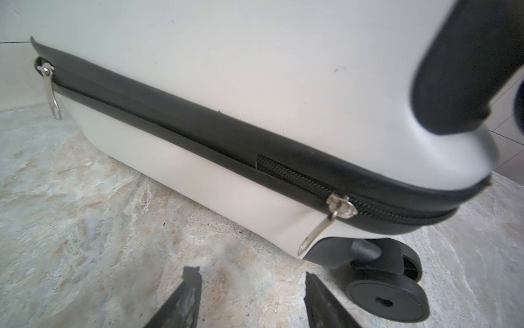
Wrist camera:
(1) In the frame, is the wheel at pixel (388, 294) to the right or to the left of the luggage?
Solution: right
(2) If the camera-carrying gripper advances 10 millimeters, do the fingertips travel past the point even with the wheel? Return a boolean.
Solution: false
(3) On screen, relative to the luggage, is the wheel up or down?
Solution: down
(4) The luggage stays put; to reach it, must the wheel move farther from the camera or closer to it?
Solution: closer
